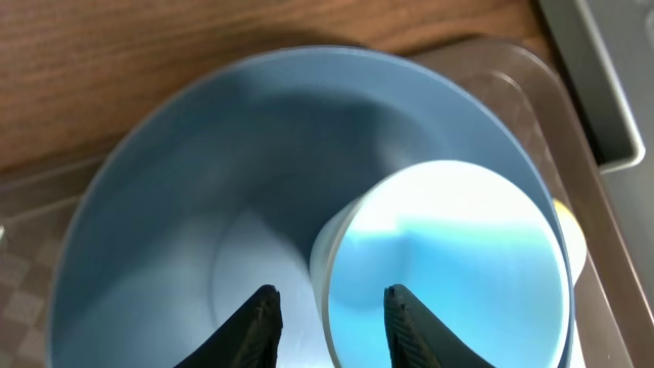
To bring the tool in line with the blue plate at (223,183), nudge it left.
